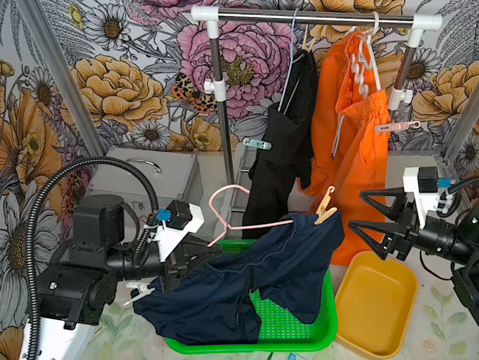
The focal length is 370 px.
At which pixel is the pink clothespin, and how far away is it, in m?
(380, 127), 0.674 m
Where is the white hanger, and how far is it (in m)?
(369, 35), 0.714 m
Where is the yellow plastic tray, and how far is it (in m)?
(376, 294), 0.930 m
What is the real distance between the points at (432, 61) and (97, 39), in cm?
91.0
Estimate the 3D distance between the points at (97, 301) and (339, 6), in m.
0.85
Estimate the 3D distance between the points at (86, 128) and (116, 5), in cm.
41.4
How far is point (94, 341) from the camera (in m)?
0.84
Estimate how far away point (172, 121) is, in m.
1.17
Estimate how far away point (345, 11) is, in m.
0.91
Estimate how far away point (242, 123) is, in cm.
117.6
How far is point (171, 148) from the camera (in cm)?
126.0
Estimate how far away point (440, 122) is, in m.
1.19
